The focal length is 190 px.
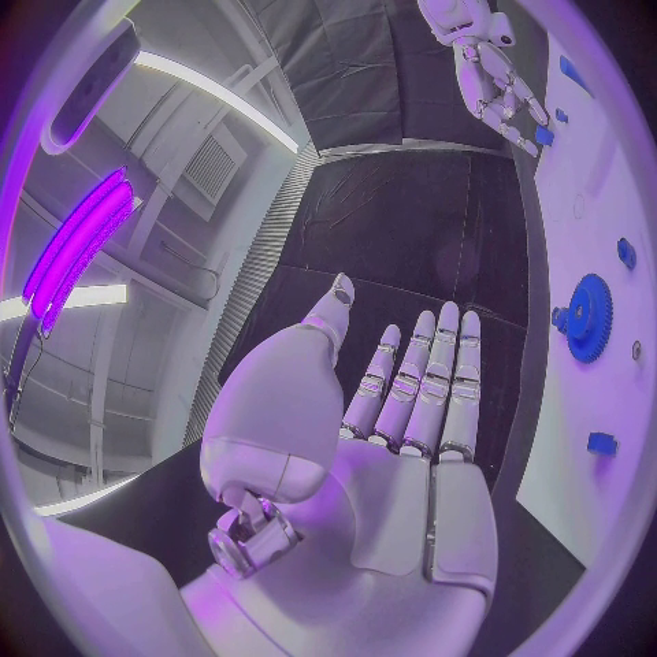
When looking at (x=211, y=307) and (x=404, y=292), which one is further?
(x=211, y=307)

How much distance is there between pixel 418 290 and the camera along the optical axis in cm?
69.0

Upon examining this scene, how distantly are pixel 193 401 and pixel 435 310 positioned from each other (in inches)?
69.89

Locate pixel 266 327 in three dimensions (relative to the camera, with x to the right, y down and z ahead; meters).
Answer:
(-0.374, -0.012, 1.020)

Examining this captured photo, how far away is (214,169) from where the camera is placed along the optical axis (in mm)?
1419

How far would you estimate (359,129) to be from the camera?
3.068ft

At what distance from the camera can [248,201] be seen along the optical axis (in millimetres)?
1572

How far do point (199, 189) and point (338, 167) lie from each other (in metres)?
1.45

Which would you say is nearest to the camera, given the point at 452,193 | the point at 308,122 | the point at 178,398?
the point at 452,193

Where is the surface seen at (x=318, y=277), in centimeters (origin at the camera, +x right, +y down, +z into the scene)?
(-6.9, -22.0, 93.9)

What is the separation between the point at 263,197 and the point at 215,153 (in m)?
0.72

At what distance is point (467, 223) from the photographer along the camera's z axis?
642 mm

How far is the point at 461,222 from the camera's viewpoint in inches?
25.84

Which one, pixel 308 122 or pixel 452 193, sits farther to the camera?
pixel 308 122

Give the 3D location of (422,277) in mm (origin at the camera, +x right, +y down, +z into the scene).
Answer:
(369, -174, 694)

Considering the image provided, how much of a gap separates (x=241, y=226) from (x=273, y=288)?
0.89 m

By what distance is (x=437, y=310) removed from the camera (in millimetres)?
630

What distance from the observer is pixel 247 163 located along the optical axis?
1613 millimetres

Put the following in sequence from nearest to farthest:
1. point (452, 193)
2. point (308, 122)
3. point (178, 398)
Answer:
point (452, 193)
point (308, 122)
point (178, 398)

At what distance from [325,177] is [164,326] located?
1.76m

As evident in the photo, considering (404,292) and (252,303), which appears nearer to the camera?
(404,292)

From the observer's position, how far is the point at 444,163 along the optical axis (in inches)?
30.17

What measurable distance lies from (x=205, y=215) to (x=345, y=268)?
1703 millimetres
